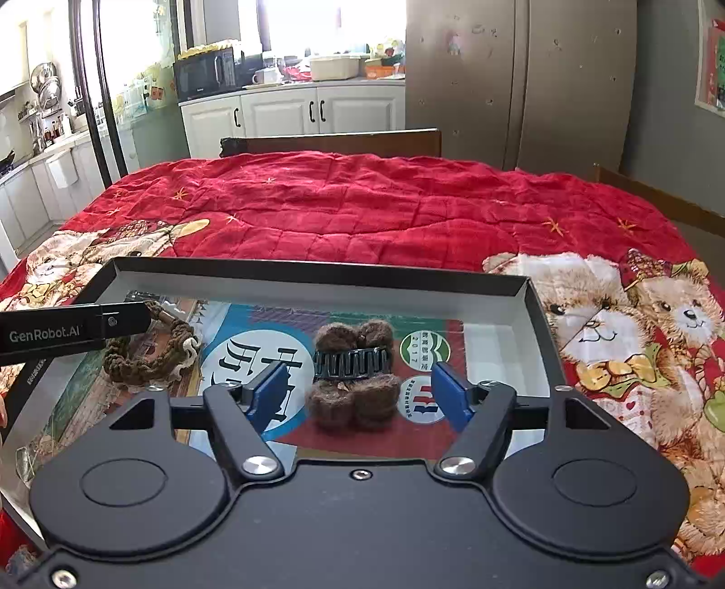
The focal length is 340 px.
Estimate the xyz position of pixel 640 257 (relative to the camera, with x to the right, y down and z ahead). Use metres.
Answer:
(0.295, -0.029, 0.263)

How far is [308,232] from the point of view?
0.317 metres

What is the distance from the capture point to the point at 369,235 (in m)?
0.302

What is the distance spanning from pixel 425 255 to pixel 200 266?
0.178 metres

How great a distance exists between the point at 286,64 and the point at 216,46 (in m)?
0.434

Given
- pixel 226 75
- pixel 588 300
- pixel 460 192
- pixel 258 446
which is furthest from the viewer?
pixel 226 75

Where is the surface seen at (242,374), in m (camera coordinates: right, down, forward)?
(-0.069, 0.052, 0.184)

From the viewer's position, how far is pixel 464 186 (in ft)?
1.275

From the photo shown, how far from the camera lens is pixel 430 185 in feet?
1.291

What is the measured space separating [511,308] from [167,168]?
571 mm

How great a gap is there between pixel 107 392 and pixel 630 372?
346 millimetres

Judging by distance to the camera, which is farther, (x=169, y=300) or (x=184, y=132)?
(x=184, y=132)

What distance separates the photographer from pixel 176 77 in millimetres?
1554

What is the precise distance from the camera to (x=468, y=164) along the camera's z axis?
440 mm

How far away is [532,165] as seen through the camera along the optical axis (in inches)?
44.63

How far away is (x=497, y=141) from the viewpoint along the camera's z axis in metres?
1.121

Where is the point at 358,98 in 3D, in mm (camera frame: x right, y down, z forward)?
(-12, -909, 1471)

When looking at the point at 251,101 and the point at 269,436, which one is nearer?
the point at 269,436

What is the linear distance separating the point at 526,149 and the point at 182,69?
1.922m

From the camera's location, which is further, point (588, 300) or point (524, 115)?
point (524, 115)

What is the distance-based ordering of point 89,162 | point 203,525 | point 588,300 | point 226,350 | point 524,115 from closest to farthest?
1. point 203,525
2. point 226,350
3. point 588,300
4. point 524,115
5. point 89,162

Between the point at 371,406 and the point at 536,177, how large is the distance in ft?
1.398

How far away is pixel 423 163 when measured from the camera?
0.443 m
